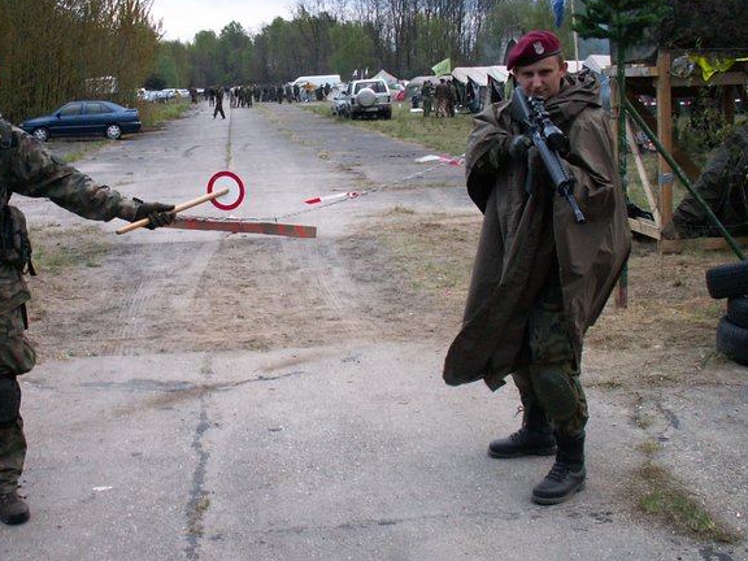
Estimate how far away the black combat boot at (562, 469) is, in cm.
423.4
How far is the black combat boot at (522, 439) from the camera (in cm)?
467.6
